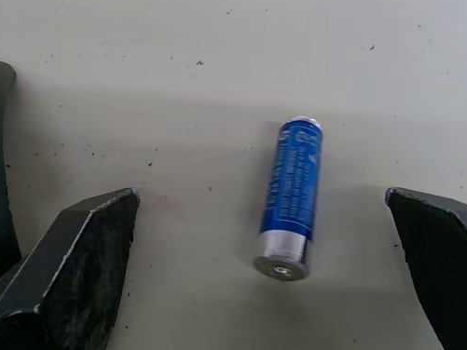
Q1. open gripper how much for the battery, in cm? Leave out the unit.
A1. 1.3

